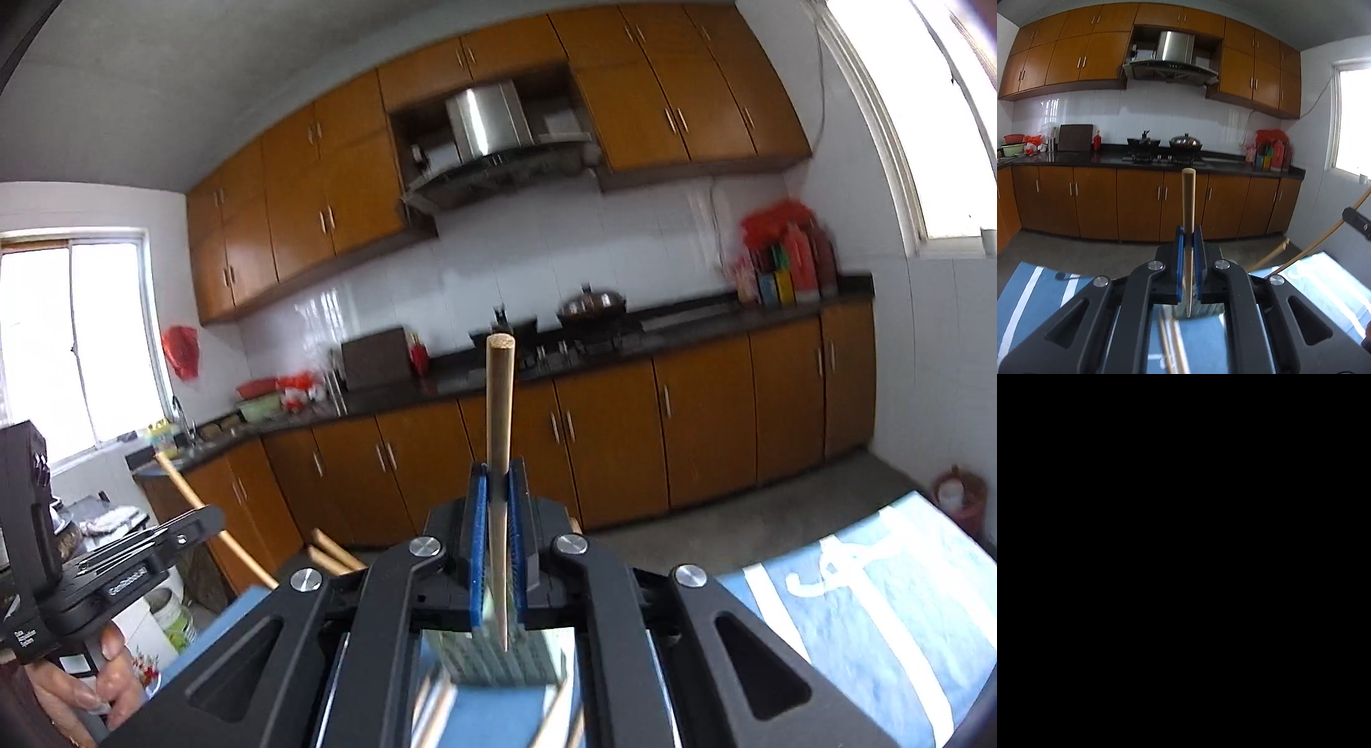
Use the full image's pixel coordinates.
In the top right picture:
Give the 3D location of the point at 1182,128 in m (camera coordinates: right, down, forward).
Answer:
(-0.019, -0.647, 1.881)

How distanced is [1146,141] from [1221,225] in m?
1.04

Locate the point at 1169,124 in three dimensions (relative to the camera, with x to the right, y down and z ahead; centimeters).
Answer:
(-16.7, -68.1, 183.8)

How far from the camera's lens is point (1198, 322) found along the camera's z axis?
0.33 metres

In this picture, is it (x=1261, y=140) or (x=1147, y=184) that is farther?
(x=1261, y=140)

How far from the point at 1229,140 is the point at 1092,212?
1.68 meters

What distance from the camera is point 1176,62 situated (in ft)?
4.01

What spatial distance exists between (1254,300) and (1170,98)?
78.24 inches

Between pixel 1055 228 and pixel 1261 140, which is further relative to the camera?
pixel 1261 140

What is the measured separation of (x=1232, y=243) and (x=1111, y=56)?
221.5 centimetres

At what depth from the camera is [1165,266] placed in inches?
3.12

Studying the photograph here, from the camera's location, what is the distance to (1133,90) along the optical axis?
1.66 m

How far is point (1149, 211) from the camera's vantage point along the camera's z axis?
1478 mm

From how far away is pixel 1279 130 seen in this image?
1970 millimetres

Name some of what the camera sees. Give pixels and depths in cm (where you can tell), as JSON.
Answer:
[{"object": "green utensil holder", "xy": [1203, 309], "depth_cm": 33.2}, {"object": "wooden chopstick", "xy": [1188, 201]}, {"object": "blue striped tablecloth", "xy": [1034, 294]}]

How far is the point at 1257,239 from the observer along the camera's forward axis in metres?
1.86

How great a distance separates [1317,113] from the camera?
1.44 m

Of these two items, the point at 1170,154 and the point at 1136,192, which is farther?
the point at 1170,154
